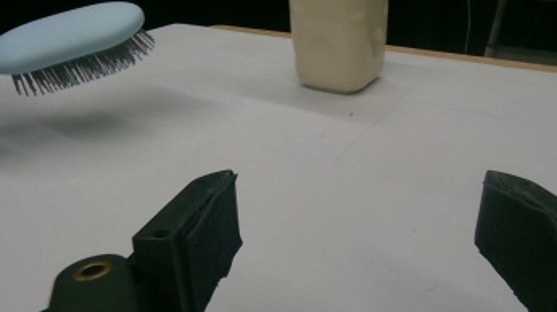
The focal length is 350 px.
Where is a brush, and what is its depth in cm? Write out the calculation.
Position in the image: (84, 42)
Edges: (55, 15), (78, 84)
Apparent size = √((78 − 55)² + (84 − 15)²) = 73 px
Physical size ≈ 5.5 cm
Depth = focal length × physical size / apparent size = 350 × 5.5 / 73 = 26.4 cm
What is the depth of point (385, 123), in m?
0.307
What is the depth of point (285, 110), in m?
0.334
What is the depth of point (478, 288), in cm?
16.7
